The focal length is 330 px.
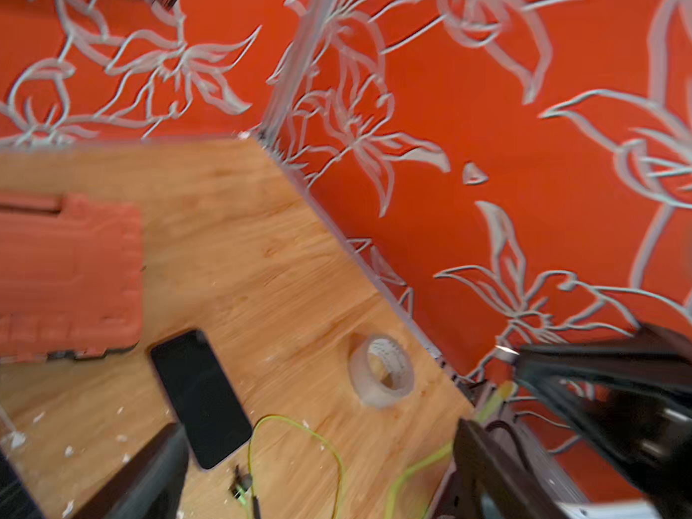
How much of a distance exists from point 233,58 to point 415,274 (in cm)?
54.4

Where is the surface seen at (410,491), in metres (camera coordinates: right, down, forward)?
(0.084, 0.295, 0.473)

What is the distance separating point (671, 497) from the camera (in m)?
0.203

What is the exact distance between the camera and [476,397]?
0.686 m

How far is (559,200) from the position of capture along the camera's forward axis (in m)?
0.549

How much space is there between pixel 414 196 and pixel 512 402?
0.424 metres

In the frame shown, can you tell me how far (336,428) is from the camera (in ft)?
1.527

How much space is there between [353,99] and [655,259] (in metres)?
0.552

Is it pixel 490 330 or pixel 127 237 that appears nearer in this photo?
pixel 127 237

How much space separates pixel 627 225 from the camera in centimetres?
51.2

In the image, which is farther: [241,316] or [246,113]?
[246,113]

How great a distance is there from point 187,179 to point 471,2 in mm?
542

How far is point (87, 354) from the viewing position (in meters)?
0.309

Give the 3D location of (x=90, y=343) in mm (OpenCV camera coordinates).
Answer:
(-251, 77, 308)

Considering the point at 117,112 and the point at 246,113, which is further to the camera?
the point at 246,113

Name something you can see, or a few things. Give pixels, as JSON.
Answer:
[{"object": "clear tape roll", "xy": [381, 372]}]

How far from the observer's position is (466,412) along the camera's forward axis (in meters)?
0.624

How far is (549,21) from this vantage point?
0.491 m
